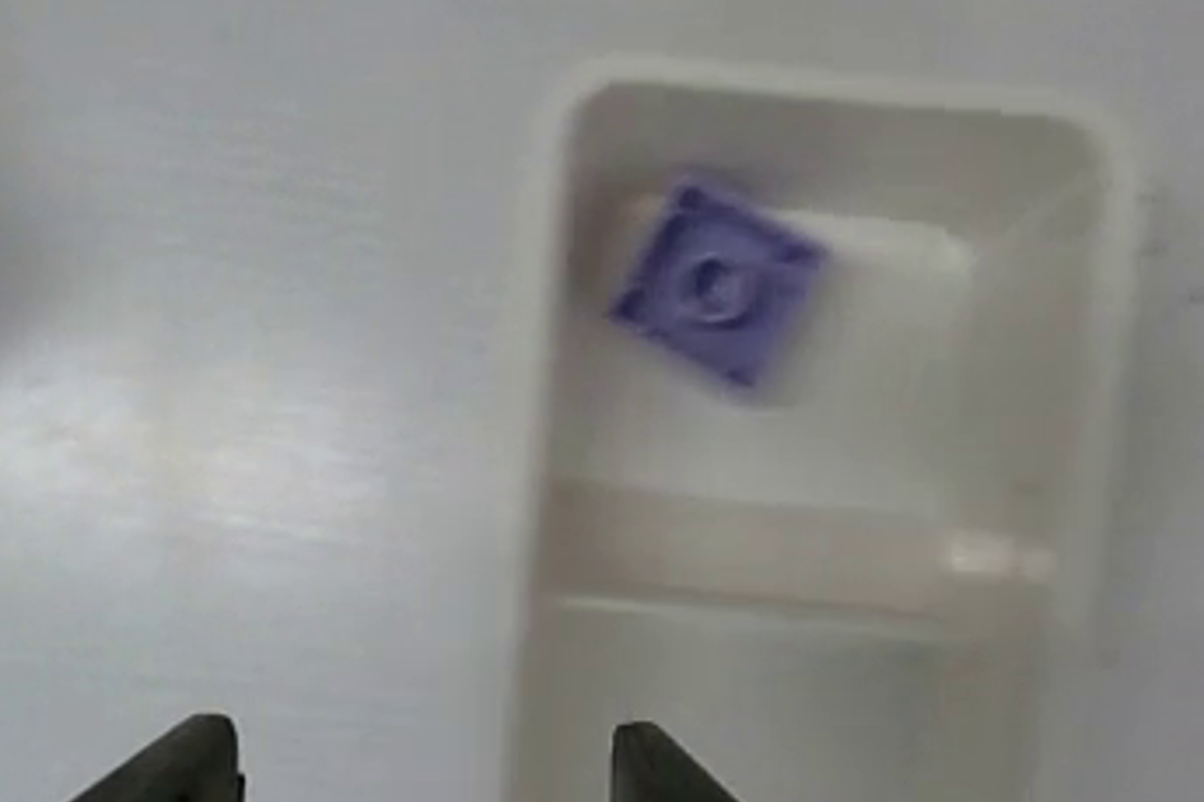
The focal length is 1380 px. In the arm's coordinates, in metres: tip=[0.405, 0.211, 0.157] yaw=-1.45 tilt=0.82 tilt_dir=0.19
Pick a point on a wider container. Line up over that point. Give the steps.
Wider container: at (827, 576)
Going straight down, the gripper lands at: (500, 634)
Offset right in the image: about 0.067 m
Offset up in the image: about 0.013 m
Image right, in the arm's axes = (cos(yaw), sin(yaw)) = (cos(-1.45), sin(-1.45)) = (0.121, -0.993)
Image up, in the arm's axes = (-sin(yaw), cos(yaw)) = (0.993, 0.121)
Move = offset right * image right + offset up * image up = 0.067 * (0.121, -0.993) + 0.013 * (0.993, 0.121) = (0.021, -0.065) m
New position = tip + move = (0.405, 0.211) + (0.021, -0.065) = (0.426, 0.146) m
Length of the move = sqrt(0.021^2 + (-0.065)^2) = 0.068 m
Lined up to begin with (within 0.02 m)? 0.068 >= 0.02, so no
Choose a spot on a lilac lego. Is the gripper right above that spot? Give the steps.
Lilac lego: at (715, 288)
Going straight down, the gripper lands at: (500, 634)
Offset right in the image: about 0.042 m
Offset up in the image: about 0.068 m
Image right, in the arm's axes = (cos(yaw), sin(yaw)) = (cos(-1.45), sin(-1.45)) = (0.121, -0.993)
Image up, in the arm's axes = (-sin(yaw), cos(yaw)) = (0.993, 0.121)
Move = offset right * image right + offset up * image up = 0.042 * (0.121, -0.993) + 0.068 * (0.993, 0.121) = (0.073, -0.033) m
New position = tip + move = (0.405, 0.211) + (0.073, -0.033) = (0.478, 0.178) m
Length of the move = sqrt(0.073^2 + (-0.033)^2) = 0.080 m
Lined up (within 0.02 m)? 0.080 >= 0.02, so no
